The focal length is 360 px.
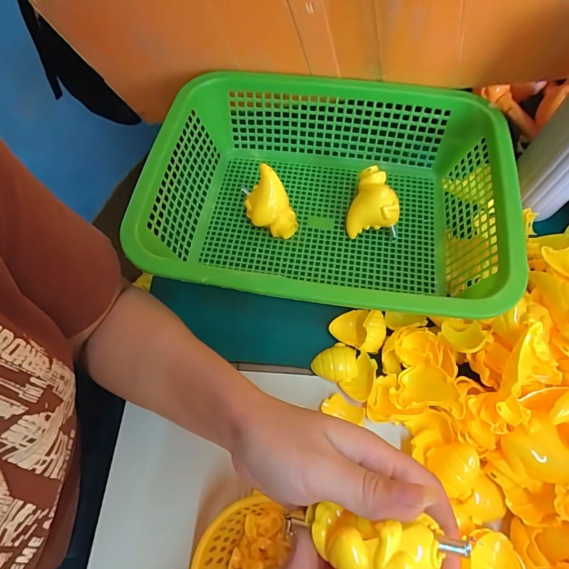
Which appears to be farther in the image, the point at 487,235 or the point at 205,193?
the point at 205,193

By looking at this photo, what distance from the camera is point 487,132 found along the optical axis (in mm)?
367

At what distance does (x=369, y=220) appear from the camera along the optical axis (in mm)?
399

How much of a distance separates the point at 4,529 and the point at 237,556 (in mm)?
159

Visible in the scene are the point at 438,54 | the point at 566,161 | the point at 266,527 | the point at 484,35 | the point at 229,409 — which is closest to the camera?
the point at 229,409

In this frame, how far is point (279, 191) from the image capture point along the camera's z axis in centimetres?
39.3

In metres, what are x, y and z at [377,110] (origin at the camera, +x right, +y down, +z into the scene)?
(0.105, -0.196, 0.410)

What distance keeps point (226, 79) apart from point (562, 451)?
1.554 feet

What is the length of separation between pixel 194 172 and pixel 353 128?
194mm

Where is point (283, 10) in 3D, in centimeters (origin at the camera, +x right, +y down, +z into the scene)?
(-0.1, -25.7, 34.2)

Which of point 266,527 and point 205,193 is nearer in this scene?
point 266,527

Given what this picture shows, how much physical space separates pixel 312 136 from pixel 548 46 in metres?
0.241

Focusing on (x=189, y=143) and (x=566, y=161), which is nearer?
(x=566, y=161)

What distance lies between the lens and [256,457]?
19.5 centimetres

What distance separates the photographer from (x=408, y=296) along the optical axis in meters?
0.288

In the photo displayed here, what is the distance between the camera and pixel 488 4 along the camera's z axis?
0.353m

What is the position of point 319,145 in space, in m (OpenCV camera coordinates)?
(0.044, -0.175, 0.457)

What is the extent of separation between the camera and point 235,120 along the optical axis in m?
0.444

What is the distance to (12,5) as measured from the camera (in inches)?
72.70

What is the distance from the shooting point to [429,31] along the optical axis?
407mm

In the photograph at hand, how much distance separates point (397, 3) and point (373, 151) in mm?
146

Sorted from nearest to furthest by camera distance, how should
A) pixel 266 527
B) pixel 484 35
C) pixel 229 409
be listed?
pixel 229 409
pixel 266 527
pixel 484 35

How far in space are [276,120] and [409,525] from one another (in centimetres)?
41.8
